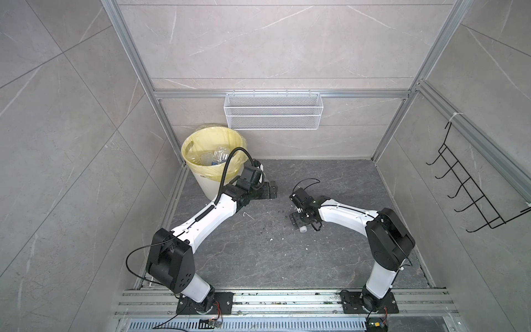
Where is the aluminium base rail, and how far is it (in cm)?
(136, 312), 73.4 cm
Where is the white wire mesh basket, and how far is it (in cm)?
(254, 106), 99.9 cm
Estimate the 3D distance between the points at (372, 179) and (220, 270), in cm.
92.1
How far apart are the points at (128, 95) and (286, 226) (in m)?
0.87
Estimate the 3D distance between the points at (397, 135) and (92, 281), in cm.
144.3
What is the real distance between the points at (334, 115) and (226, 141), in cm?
57.5
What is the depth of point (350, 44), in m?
0.80
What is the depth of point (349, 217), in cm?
56.3
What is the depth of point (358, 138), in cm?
115.9
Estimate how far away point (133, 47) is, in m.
0.79
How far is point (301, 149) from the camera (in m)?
1.22
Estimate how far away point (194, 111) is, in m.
1.02
